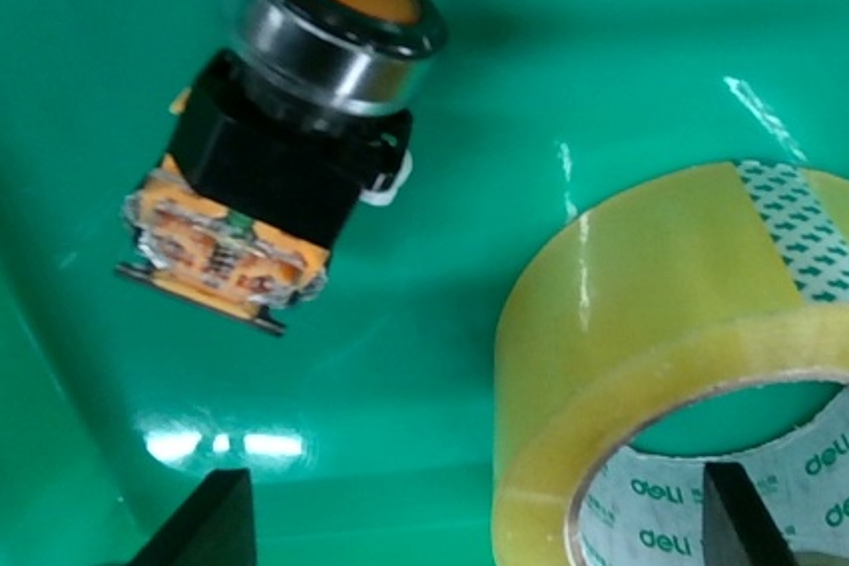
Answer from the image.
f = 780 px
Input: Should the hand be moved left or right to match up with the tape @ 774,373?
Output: That's right.
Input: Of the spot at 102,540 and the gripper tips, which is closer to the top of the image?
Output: The gripper tips are nearer the top of the image than the spot at 102,540.
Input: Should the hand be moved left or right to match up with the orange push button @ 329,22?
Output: That's left.
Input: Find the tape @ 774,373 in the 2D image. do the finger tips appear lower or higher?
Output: In the 2D image, the finger tips appear lower than the tape @ 774,373.
